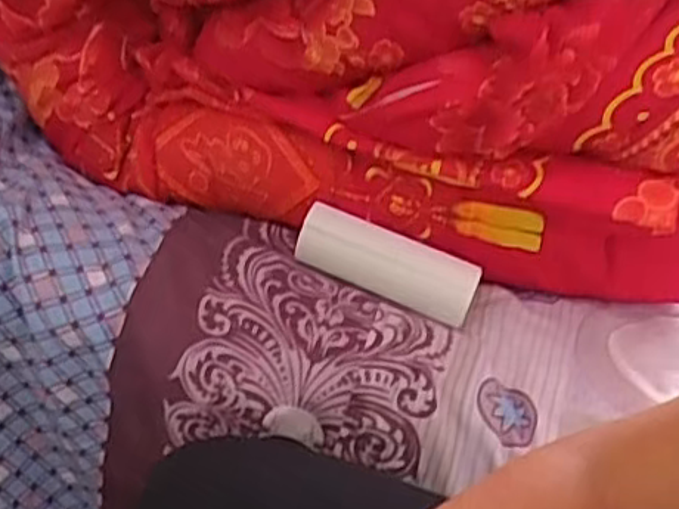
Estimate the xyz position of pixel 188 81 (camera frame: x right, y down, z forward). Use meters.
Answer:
(-0.119, -0.136, 0.684)

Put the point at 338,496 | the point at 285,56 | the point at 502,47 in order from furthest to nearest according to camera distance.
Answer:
the point at 285,56, the point at 502,47, the point at 338,496

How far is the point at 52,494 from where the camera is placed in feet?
2.331

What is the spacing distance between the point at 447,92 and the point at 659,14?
0.460 feet

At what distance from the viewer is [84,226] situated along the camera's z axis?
26.01 inches

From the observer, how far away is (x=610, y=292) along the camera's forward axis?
0.675 meters

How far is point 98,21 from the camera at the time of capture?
696 millimetres

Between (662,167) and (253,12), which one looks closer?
(662,167)

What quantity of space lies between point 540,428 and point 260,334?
19.9 centimetres

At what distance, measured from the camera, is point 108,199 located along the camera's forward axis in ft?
2.298

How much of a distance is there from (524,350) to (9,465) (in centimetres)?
40.5

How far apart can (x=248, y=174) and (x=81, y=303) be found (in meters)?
0.164

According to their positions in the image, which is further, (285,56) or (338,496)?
(285,56)

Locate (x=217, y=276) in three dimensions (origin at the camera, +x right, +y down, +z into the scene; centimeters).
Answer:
(-8.9, 1.6, 64.0)

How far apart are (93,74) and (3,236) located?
17.4 cm

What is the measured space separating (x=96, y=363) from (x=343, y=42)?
0.293m

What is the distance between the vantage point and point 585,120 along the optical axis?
23.28 inches

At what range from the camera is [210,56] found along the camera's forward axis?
2.348ft

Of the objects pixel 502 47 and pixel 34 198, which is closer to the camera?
pixel 502 47

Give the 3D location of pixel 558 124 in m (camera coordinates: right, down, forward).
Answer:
(0.146, -0.087, 0.595)

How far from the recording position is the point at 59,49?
705mm

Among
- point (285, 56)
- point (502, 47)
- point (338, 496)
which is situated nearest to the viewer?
point (338, 496)

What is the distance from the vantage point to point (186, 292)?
0.626 m
